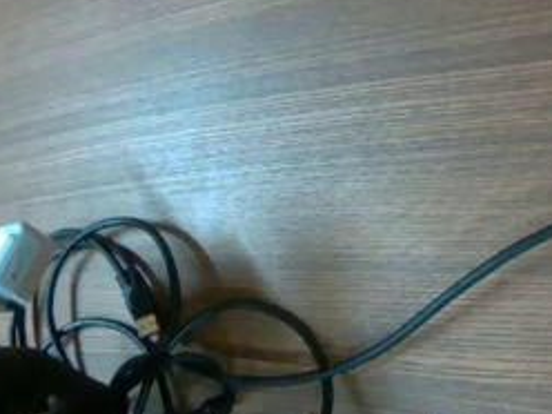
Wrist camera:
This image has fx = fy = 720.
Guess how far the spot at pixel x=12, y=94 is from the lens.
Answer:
54.0 cm.
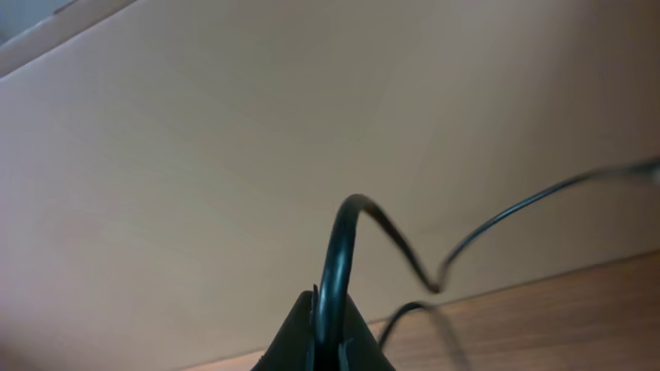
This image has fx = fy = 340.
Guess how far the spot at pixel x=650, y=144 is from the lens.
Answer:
52.0 cm.
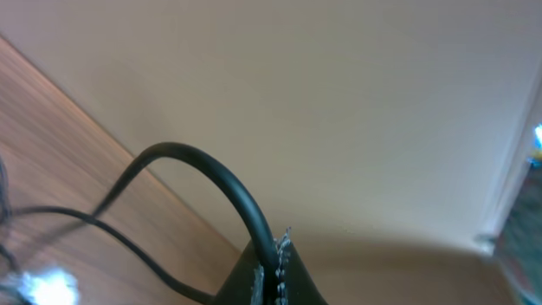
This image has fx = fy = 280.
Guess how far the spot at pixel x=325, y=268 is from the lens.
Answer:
99.7 cm.
